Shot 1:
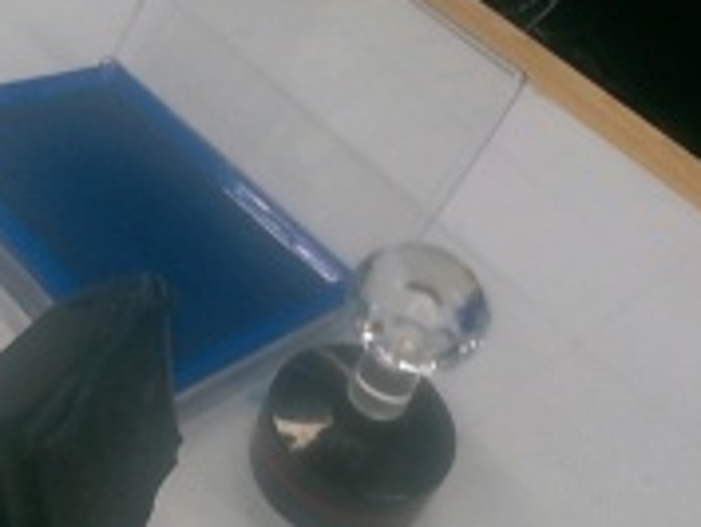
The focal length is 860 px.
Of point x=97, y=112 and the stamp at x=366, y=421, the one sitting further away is point x=97, y=112.
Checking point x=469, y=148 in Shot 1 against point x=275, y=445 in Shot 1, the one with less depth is point x=275, y=445 in Shot 1.
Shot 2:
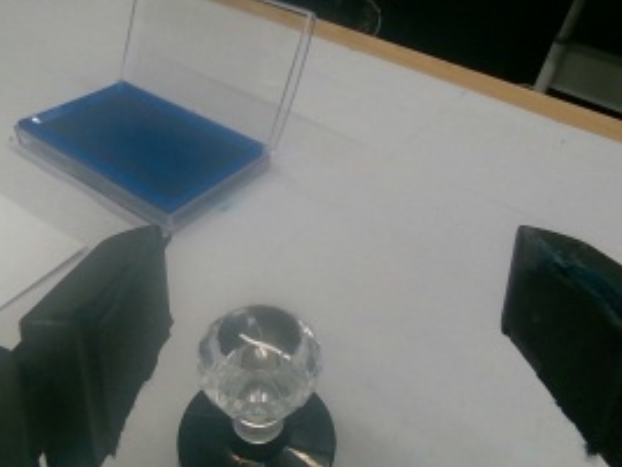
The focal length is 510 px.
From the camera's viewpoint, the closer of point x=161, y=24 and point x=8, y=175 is point x=8, y=175.
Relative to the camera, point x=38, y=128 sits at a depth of 0.306 metres.
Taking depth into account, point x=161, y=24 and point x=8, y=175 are 0.141 metres apart.
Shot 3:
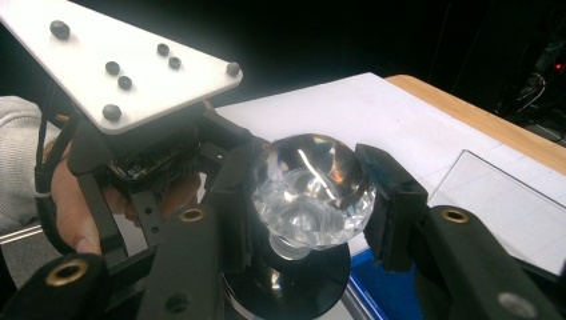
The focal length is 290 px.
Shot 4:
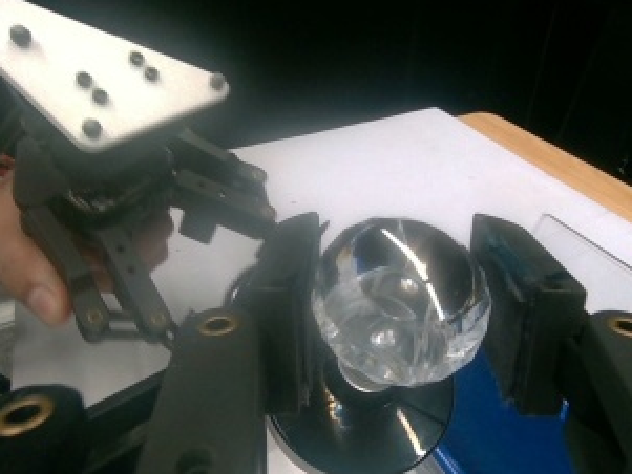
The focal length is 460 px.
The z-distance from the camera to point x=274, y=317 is 0.077 metres.
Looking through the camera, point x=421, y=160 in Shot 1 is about 0.274 metres away.
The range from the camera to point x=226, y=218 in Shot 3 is 0.077 metres.
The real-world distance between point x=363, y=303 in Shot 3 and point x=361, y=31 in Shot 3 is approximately 1.237 metres.
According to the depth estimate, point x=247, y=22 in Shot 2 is 0.312 metres from the camera.
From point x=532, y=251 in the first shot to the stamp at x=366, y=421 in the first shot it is 0.154 metres.
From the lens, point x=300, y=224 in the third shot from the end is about 0.286 metres away.
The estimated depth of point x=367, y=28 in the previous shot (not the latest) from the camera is 1.252 metres.
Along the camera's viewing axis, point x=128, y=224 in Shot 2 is 0.270 metres out.
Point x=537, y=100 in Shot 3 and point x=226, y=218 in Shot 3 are 2.076 metres apart.
